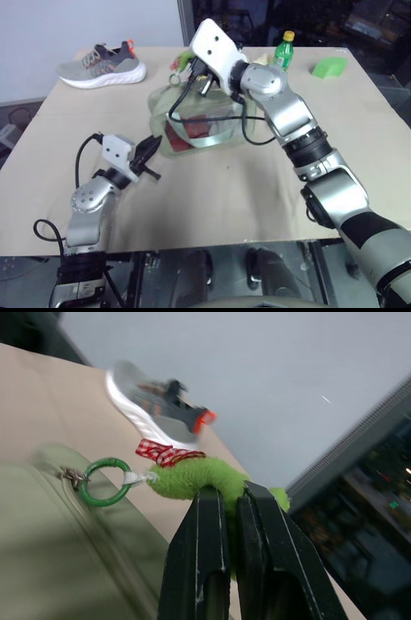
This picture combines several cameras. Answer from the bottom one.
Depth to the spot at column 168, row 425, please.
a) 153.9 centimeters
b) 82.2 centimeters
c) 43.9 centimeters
c)
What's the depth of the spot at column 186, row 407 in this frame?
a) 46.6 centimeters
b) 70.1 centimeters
a)
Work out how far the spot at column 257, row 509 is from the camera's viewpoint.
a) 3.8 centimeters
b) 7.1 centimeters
b)
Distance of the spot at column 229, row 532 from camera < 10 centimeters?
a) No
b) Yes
b)
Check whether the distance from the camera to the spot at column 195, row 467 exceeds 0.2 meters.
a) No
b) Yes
a)
